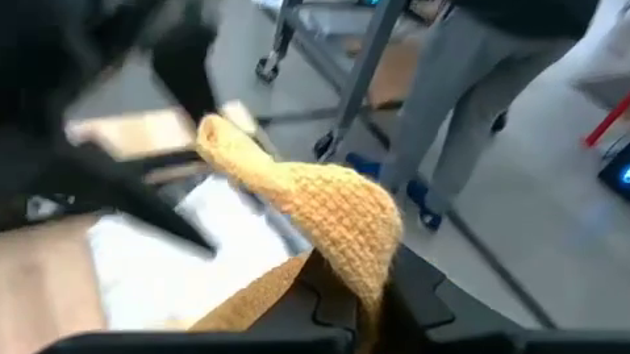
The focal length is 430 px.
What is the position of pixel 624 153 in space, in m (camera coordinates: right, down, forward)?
(1.696, -0.130, 2.334)

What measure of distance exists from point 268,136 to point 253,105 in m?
0.21

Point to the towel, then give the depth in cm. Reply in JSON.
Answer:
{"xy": [312, 209], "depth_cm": 8.1}

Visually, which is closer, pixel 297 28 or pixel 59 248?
pixel 59 248

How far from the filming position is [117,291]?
1.537 feet

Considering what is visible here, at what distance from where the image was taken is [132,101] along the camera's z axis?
68.66 inches

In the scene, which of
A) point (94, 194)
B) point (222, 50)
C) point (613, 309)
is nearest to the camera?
point (94, 194)

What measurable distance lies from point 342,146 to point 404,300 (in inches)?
74.70

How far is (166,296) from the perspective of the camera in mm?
471

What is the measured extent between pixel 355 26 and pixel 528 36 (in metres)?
0.85

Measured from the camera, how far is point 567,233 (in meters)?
2.07

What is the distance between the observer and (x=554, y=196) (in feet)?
7.36

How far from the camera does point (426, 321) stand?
2.38 inches

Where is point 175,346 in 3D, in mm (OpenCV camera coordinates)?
(-11, 14, 34)

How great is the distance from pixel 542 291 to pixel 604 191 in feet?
3.42

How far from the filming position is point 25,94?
5.38 inches

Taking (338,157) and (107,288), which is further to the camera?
(338,157)

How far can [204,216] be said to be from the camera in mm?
534
